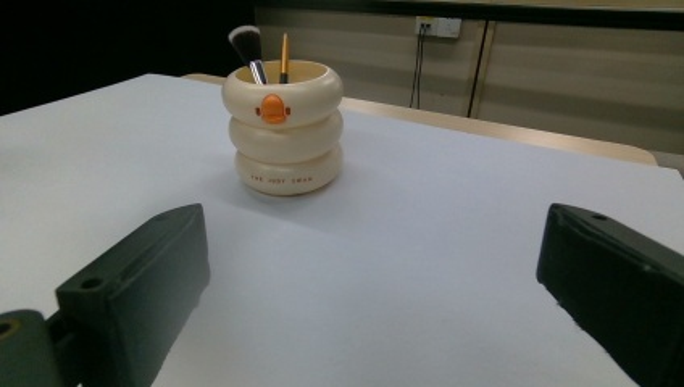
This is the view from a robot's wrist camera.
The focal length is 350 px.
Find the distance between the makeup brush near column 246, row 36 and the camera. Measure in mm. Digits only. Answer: 300
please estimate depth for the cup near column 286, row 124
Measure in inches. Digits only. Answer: 10.6
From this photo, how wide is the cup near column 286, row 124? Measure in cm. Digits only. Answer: 9.6
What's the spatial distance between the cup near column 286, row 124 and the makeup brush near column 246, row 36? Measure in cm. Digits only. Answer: 9.7
